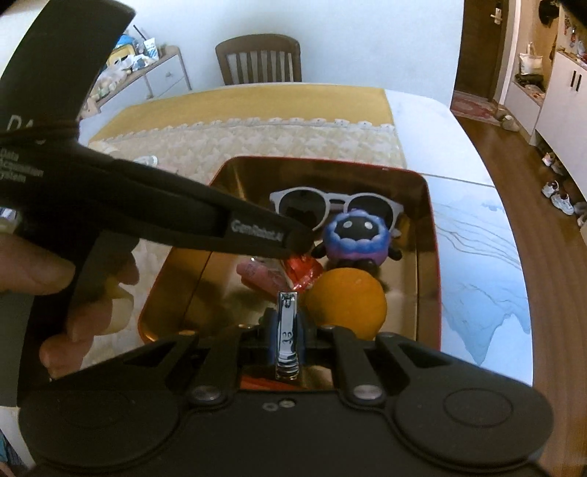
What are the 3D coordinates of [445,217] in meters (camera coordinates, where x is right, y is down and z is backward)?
(0.168, -0.036, -0.256)

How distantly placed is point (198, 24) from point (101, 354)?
1321 millimetres

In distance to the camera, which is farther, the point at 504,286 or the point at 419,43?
the point at 419,43

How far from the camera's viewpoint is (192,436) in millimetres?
42

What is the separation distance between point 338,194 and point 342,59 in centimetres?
105.6

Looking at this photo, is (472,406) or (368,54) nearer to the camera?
(472,406)

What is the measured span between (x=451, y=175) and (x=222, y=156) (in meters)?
0.305

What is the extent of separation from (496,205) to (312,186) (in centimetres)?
23.3

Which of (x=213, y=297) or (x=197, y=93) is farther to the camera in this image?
(x=197, y=93)

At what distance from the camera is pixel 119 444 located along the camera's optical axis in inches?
1.33

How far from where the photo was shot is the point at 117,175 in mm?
70

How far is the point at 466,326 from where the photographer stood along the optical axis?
188 mm

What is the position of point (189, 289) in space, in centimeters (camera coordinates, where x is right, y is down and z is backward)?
(-8.0, 3.1, -21.2)

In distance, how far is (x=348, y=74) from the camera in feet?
3.277

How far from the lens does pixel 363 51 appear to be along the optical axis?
0.894m

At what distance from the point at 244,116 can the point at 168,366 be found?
439 millimetres

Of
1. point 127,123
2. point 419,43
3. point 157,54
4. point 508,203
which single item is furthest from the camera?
point 508,203

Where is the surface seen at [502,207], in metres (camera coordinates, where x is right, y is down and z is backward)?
(0.265, -0.054, -0.257)

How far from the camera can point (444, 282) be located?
8.46 inches

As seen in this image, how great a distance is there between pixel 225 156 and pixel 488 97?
3061mm

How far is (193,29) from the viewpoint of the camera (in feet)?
2.897

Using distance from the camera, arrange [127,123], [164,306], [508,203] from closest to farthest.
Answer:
[164,306] < [127,123] < [508,203]

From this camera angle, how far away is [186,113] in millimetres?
467
